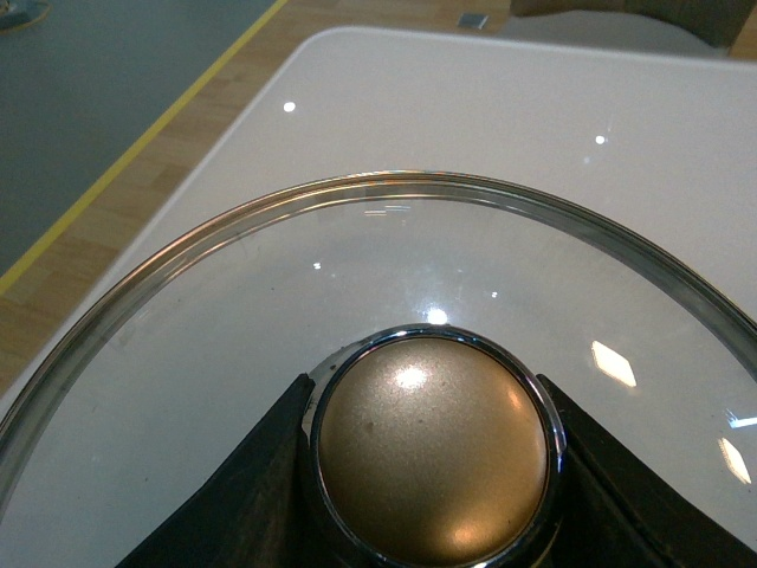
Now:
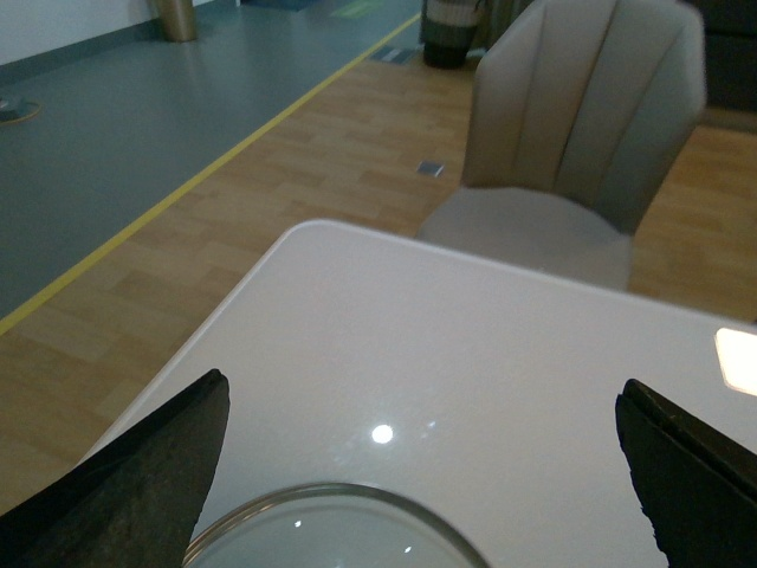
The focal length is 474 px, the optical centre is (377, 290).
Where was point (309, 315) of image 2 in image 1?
[335, 124]
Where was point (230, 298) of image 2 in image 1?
[241, 115]
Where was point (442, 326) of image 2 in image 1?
[499, 120]
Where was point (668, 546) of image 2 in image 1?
on the gripper
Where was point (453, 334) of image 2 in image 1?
[513, 127]
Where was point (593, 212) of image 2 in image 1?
[676, 26]
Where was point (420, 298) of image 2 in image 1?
[469, 94]
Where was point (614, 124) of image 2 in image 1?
out of view
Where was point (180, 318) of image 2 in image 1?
hidden
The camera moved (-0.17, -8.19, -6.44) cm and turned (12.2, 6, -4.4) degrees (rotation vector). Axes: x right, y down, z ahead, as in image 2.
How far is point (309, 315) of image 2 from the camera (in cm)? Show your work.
Match in image 1: (335, 124)
Lens distortion: small
Without the rotation = (335, 124) rotated by (-12.2, -6, 4.4) degrees = (296, 225)
Disparity in y = 225 − 315 = -90 px
Pixels from centre = 225 − 290 = -65 px
Depth = (focal length × move down − pixels from centre × move ahead) / disparity = (474 × (-8.19) − (-65) × (-6.44)) / (-90) = (-3882.06 − 418.6) / (-90) = -4300.66 / (-90) = 47.8 cm
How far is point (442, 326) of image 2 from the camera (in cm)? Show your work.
Match in image 1: (499, 120)
Lens distortion: small
Without the rotation = (499, 120) rotated by (-12.2, -6, 4.4) degrees = (451, 237)
Disparity in y = 237 − 326 = -89 px
Pixels from centre = 237 − 290 = -53 px
Depth = (focal length × move down − pixels from centre × move ahead) / disparity = (474 × (-8.19) − (-53) × (-6.44)) / (-89) = (-3882.06 − 341.32) / (-89) = -4223.38 / (-89) = 47.5 cm
